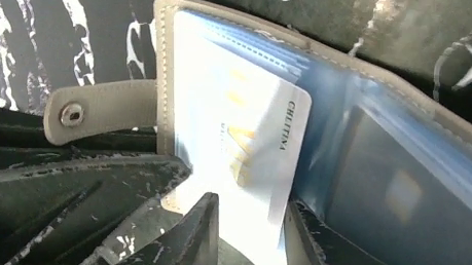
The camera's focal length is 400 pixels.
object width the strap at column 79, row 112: 0.7 in
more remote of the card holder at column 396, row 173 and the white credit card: the white credit card
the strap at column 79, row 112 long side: 1.7 in
